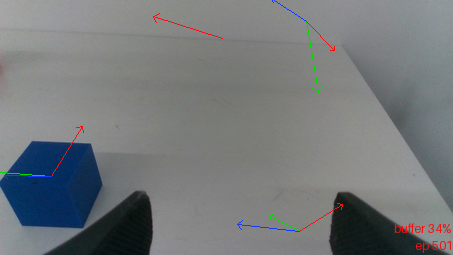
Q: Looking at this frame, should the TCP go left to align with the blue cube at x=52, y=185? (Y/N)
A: Y
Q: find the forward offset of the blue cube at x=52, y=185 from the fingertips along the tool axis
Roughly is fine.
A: Roughly 11 cm
